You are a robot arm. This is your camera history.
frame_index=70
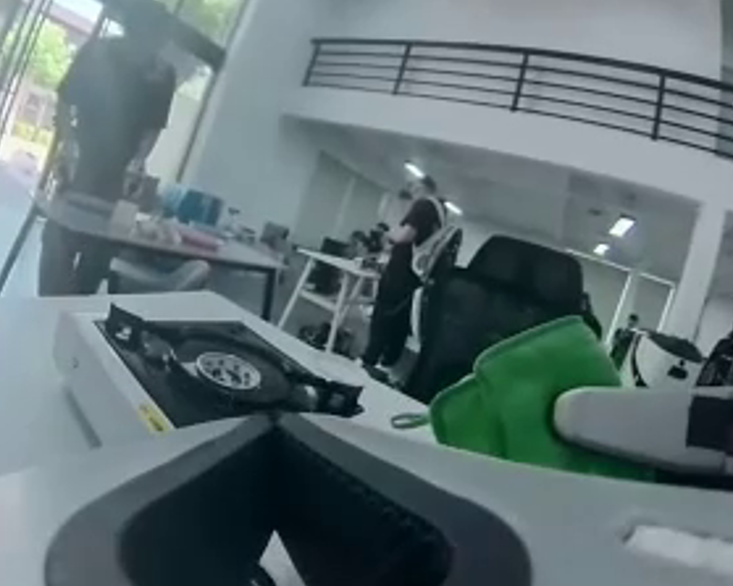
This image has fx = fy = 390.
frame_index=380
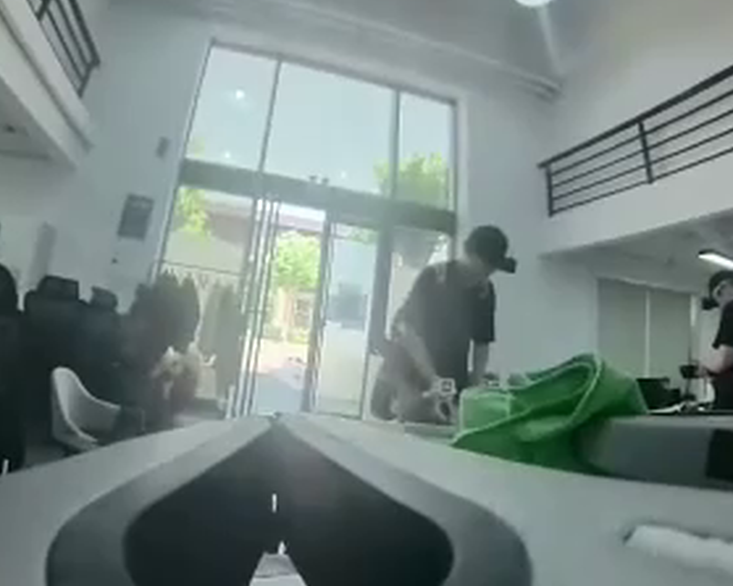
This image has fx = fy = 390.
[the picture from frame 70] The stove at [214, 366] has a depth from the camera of 0.390 m.
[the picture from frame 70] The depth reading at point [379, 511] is 0.081 m.
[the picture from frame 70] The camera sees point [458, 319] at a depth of 1.253 m.
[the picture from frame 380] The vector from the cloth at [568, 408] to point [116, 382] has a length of 3.401 m.
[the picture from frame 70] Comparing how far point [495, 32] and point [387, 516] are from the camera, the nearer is point [387, 516].
